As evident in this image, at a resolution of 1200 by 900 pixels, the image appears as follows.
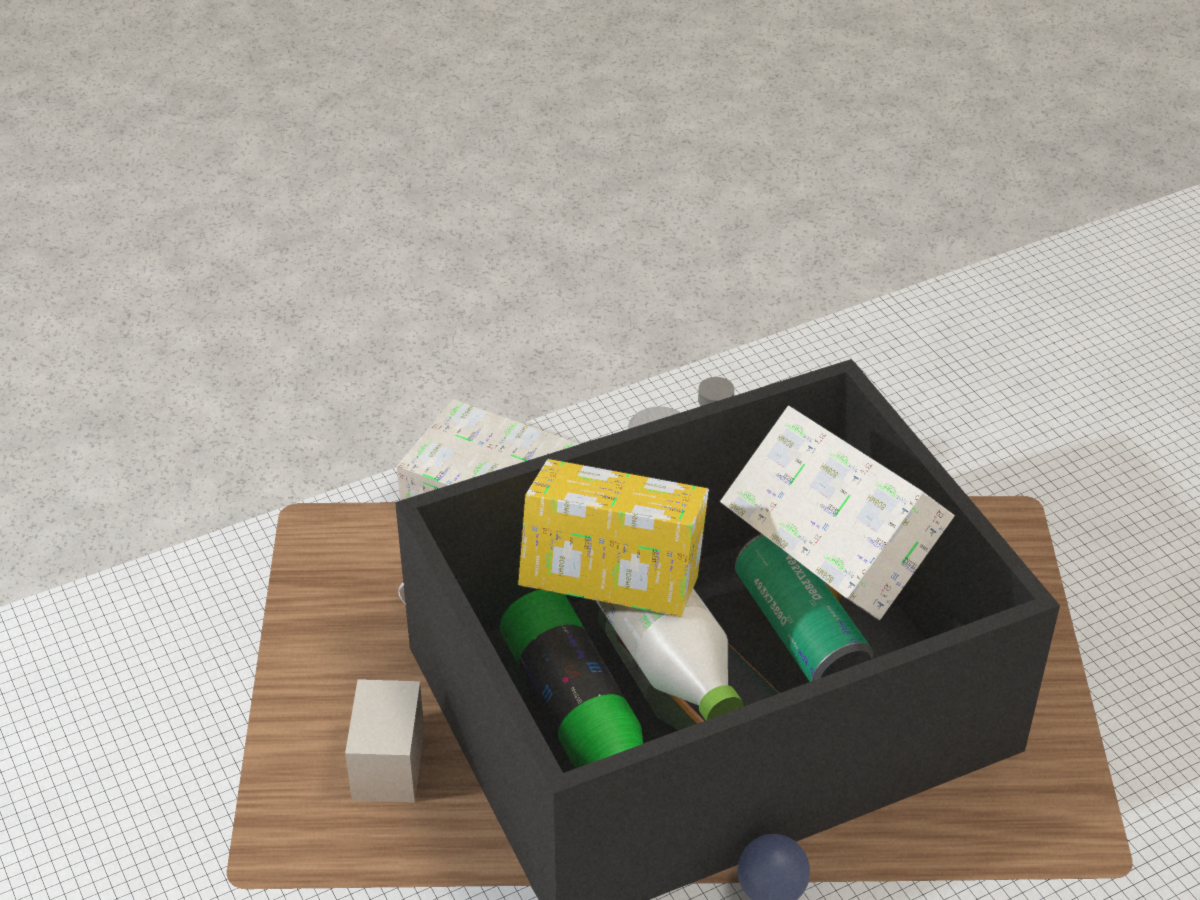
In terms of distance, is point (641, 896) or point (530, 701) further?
point (530, 701)

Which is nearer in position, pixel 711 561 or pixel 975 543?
pixel 975 543

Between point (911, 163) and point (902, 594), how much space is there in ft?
5.765

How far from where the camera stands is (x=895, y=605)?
5.392ft

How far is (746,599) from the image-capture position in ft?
5.407

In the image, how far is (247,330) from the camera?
2.947 m

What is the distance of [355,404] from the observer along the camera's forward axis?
282.7cm

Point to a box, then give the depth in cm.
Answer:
(837, 511), 144.7 cm

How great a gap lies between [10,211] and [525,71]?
3.006 ft

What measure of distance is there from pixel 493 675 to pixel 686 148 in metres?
2.043

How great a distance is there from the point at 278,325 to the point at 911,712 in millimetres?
1728

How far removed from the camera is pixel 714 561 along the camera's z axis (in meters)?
1.680

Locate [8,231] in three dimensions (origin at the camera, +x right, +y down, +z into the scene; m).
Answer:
(-0.941, -0.348, 3.125)

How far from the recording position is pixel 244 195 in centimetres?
319.5

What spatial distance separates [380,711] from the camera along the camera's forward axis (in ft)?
4.890

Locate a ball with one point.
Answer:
[773, 869]

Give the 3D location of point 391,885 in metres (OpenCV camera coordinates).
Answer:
(-0.154, 0.321, 1.446)

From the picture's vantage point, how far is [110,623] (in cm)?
163.3
